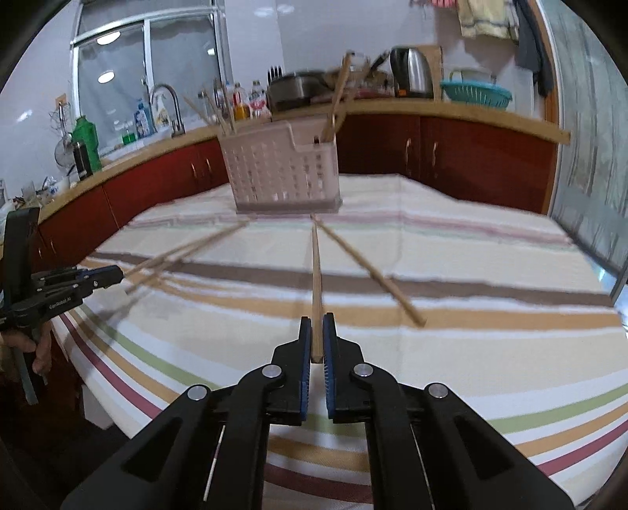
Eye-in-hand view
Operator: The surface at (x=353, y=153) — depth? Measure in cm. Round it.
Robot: Close to 75 centimeters.
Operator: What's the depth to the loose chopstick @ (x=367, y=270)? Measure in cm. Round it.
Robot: Somewhere near 24 centimeters.
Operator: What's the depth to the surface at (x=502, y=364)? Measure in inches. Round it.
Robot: Looks like 5 inches.
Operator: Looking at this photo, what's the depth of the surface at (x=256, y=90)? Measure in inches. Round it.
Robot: Roughly 45 inches.
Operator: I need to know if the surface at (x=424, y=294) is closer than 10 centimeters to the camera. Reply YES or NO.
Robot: NO
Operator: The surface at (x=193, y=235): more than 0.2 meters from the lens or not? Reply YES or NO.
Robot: YES
